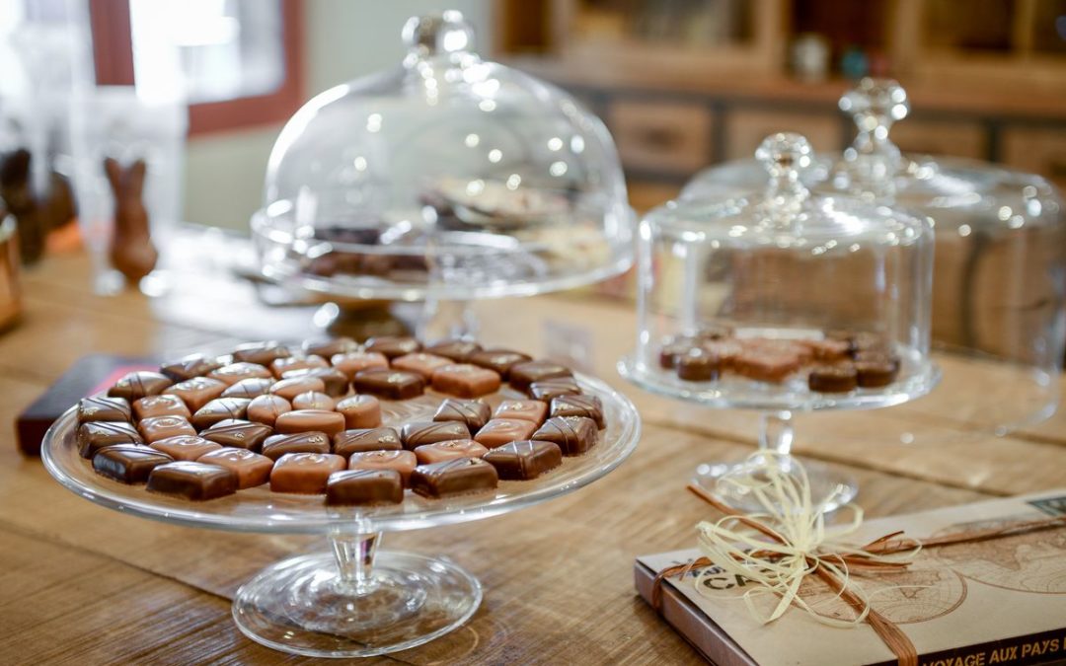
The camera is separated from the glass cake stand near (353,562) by ninety-four centimetres.
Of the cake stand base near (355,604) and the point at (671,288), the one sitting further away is the point at (671,288).
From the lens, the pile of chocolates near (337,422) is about ninety centimetres away.
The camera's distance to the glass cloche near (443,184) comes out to one hundred forty centimetres.
